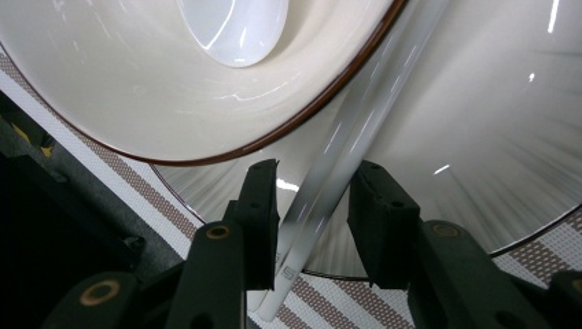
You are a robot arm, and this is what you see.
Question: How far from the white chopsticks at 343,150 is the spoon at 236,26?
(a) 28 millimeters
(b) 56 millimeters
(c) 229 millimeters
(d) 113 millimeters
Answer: b

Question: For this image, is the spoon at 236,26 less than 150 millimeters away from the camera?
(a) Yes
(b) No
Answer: a

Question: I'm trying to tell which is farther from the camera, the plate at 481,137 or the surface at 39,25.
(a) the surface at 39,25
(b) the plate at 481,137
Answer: b

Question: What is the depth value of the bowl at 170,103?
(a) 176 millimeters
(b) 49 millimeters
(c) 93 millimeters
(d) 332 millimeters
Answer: c

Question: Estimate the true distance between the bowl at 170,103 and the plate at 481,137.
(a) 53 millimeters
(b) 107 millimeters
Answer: b

